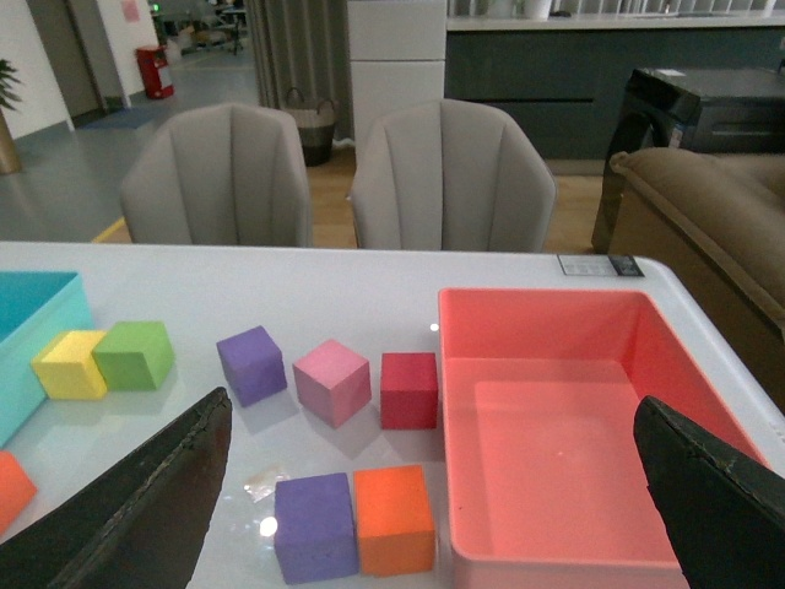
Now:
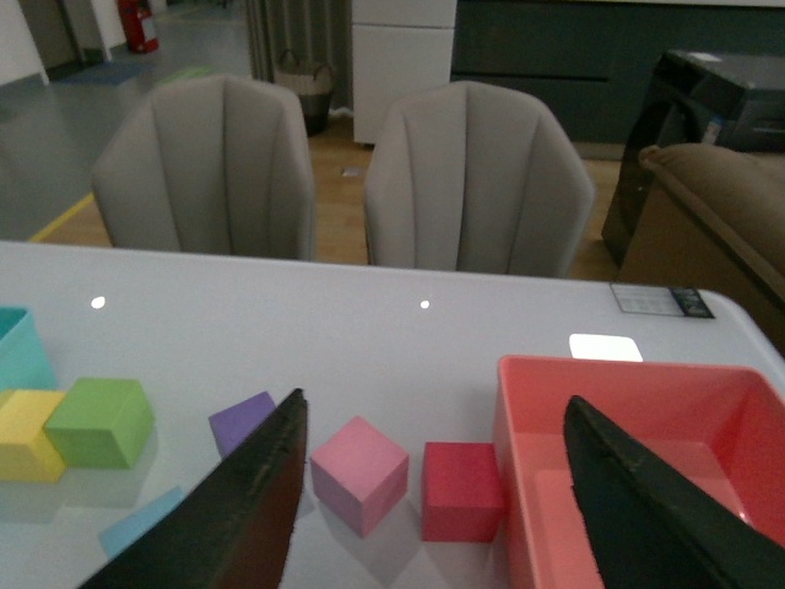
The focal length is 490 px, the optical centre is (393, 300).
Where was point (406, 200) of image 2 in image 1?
[389, 201]
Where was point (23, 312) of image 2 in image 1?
[74, 274]
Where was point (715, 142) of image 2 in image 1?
[679, 146]
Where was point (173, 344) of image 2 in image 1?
[189, 309]
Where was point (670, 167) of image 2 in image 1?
[636, 169]
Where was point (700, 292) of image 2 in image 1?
[636, 258]
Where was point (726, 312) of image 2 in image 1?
[655, 271]
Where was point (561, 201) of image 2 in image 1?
[526, 197]
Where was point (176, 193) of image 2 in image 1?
[190, 205]
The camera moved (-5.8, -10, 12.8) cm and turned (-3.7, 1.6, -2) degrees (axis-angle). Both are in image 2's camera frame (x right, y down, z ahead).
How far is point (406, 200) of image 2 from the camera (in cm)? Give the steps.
Same point in image 1: (389, 201)
Lens distortion: small
Without the rotation = (389, 201) rotated by (3.7, -1.6, 2) degrees = (379, 167)
Disparity in y = 167 - 200 = -33 px
Pixels from centre = 167 - 300 = -133 px
Depth = (focal length × move down - pixels from centre × move ahead) / disparity = (490 × (-10) - (-133) × 12.8) / (-33) = (-4900 - (-1702.4)) / (-33) = -3197.6 / (-33) = 96.9 cm
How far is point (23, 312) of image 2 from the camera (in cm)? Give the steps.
Same point in image 1: (74, 274)
Lens distortion: small
Without the rotation = (74, 274) rotated by (3.7, -1.6, 2) degrees = (54, 230)
Disparity in y = 230 - 312 = -82 px
Pixels from centre = 230 - 300 = -70 px
Depth = (focal length × move down - pixels from centre × move ahead) / disparity = (490 × (-10) - (-70) × 12.8) / (-82) = (-4900 - (-896)) / (-82) = -4004 / (-82) = 48.8 cm
